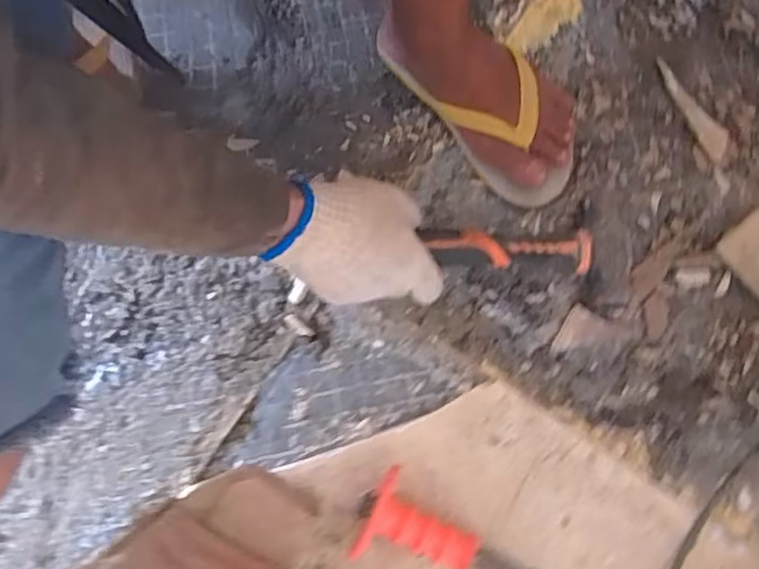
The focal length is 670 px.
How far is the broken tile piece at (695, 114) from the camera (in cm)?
65.0
